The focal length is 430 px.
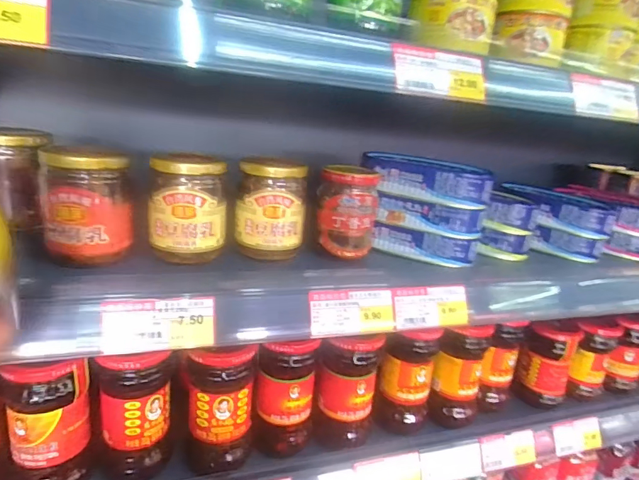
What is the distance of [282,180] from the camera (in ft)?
1.312

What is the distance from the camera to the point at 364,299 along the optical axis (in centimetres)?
37.4

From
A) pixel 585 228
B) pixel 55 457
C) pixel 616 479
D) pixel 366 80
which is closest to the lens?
pixel 366 80

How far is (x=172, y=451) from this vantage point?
426 mm

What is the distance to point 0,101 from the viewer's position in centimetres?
55.4

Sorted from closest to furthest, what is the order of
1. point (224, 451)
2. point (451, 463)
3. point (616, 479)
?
point (224, 451), point (451, 463), point (616, 479)

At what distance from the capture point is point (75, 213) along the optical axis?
0.331m

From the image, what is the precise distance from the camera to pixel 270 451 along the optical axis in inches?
17.34

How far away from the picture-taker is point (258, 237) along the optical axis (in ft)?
1.296

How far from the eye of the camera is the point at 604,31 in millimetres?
405

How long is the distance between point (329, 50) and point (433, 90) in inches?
3.26

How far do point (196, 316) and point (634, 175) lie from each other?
775 mm

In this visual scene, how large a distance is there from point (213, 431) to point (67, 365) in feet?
0.453

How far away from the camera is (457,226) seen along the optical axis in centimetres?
44.1

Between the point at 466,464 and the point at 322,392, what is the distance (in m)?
0.306

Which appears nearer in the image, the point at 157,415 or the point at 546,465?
the point at 157,415

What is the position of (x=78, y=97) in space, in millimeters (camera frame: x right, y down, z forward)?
(-309, -182, 547)

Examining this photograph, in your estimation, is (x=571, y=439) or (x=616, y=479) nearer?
(x=571, y=439)

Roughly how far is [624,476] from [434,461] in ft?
1.225

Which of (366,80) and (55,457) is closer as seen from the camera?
(366,80)

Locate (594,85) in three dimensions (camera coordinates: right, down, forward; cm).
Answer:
(23.9, -13.4, 37.1)

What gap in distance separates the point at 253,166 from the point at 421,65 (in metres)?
0.165

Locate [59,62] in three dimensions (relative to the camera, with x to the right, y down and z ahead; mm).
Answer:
(-323, -221, 531)
